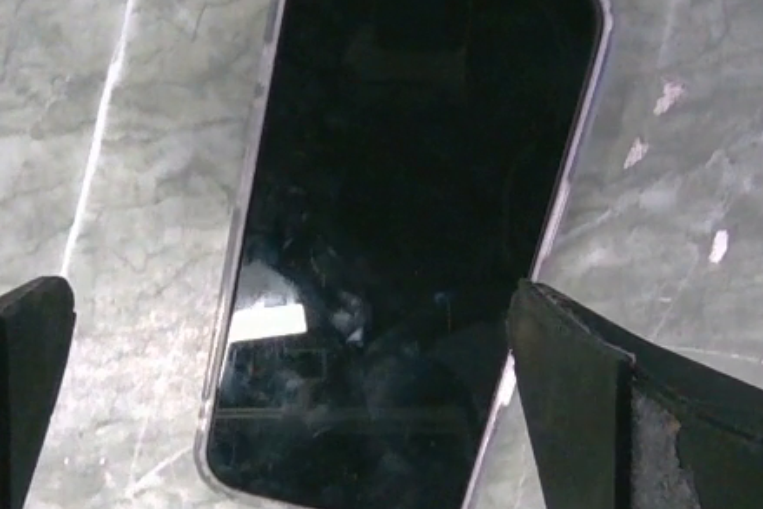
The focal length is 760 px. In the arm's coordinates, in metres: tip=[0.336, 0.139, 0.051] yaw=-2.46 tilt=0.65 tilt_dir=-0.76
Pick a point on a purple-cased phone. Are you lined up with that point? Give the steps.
Purple-cased phone: at (407, 226)
Going straight down, the gripper lands at: (310, 250)
Gap right in the image ≈ 0.023 m
Gap up in the image ≈ 0.007 m
Image right, in the arm's axes = (cos(yaw), sin(yaw)) = (cos(-2.46), sin(-2.46)) = (-0.777, -0.630)
Image up, in the arm's axes = (-sin(yaw), cos(yaw)) = (0.630, -0.777)
Move = gap right · image right + gap up · image up = 0.023 · (-0.777, -0.630) + 0.007 · (0.630, -0.777) = (-0.013, -0.020) m
Target = tip + move = (0.336, 0.139) + (-0.013, -0.020) = (0.323, 0.119) m
Distance to move = √((-0.013)² + (-0.020)²) = 0.024 m
Lined up (within 0.02 m)? 0.024 ≥ 0.02, so no
